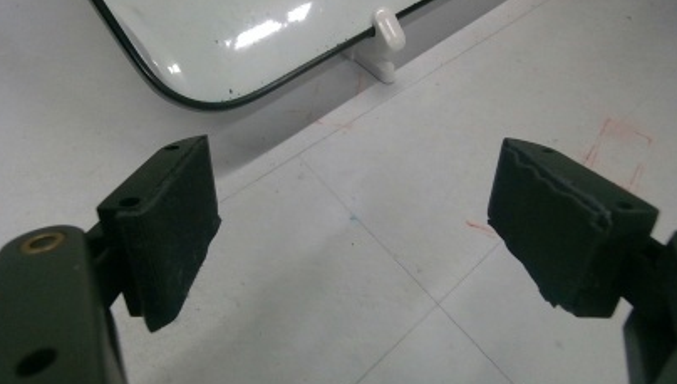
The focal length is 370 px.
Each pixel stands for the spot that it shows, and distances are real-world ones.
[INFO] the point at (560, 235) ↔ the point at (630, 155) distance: 159 mm.
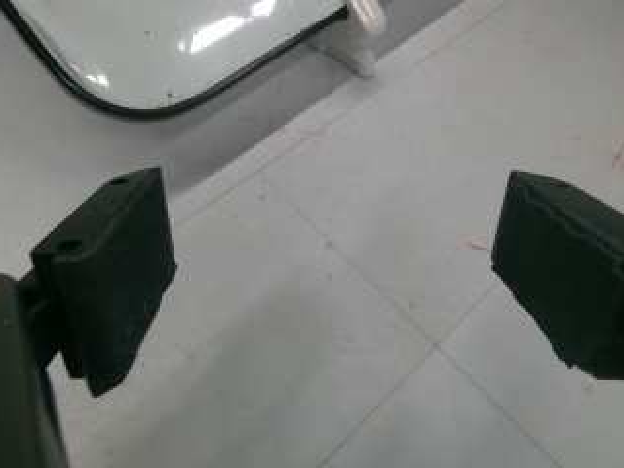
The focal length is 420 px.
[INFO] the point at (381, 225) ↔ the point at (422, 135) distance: 49 mm.
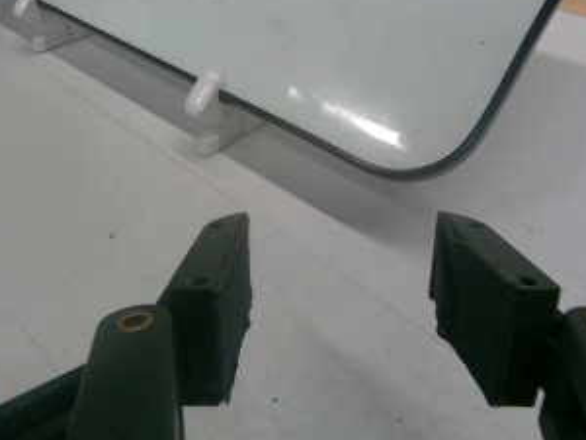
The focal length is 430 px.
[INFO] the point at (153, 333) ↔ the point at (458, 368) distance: 111 mm.
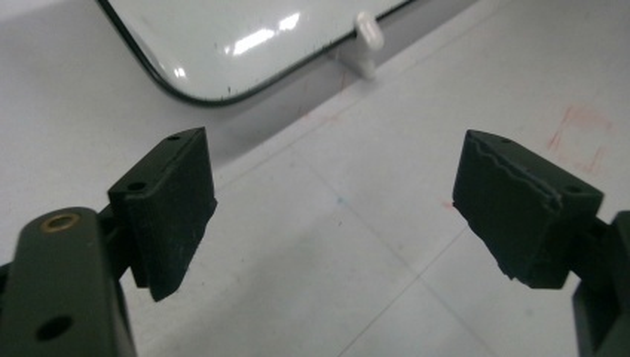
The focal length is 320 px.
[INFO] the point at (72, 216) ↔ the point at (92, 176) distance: 114 mm.
